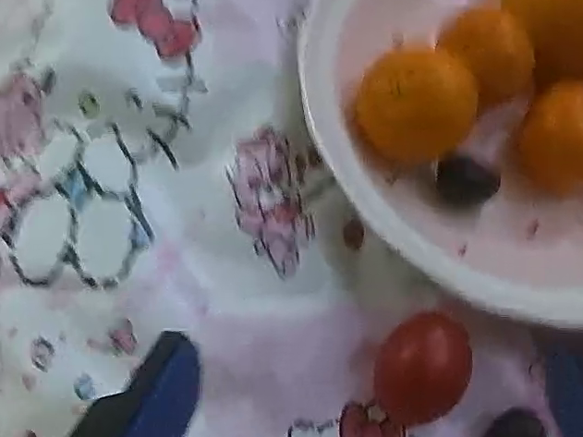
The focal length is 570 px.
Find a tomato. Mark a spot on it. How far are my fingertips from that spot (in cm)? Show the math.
Where the fingertips would meet: pixel (369, 342), depth ≈ 13.1 cm
Tomato: pixel (421, 367), depth ≈ 17.6 cm
Ahead = object depth - fingertip depth = 17.6 - 13.1 = 4.5 cm
Right of the fingertips ≈ 1.7 cm
Down from the fingertips ≈ 2.1 cm
Distance = √(ahead² + right² + down²) = √(4.5² + 1.7² + 2.1²) = 5.2 cm
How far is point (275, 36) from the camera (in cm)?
22.2
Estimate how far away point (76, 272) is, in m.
0.176
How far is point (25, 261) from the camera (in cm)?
17.2
